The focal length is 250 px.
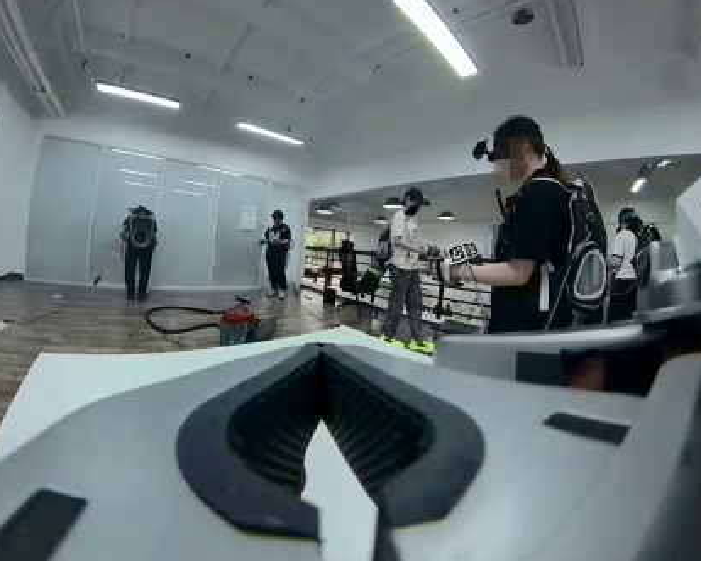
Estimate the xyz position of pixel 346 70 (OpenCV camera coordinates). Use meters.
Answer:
(0.022, -3.048, 2.957)

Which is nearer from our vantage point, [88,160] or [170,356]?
[170,356]

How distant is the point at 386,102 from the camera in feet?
12.12

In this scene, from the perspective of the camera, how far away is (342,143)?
4.66 meters

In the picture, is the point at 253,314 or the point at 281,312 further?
the point at 281,312

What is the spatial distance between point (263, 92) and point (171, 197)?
2.45 meters

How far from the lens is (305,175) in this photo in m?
5.39

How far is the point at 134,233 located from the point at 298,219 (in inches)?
132.61

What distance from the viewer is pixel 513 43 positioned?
6.492 ft

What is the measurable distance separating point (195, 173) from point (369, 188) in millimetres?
3202

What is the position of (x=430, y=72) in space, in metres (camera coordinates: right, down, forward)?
(1.255, -2.865, 2.832)

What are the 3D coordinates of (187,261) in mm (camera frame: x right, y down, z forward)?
(-2884, -231, 4005)

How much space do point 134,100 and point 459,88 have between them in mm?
5352

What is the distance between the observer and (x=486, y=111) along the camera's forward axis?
2741 millimetres

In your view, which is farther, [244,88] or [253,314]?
[244,88]

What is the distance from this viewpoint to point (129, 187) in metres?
3.09

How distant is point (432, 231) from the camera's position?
6701 mm

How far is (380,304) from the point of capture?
191.58 inches

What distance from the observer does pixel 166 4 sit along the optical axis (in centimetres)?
138.7

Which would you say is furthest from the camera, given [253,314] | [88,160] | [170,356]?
[88,160]

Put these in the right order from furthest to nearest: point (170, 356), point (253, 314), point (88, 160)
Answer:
point (88, 160) → point (253, 314) → point (170, 356)

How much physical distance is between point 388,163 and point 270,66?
2.47 meters

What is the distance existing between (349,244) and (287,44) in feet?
10.55
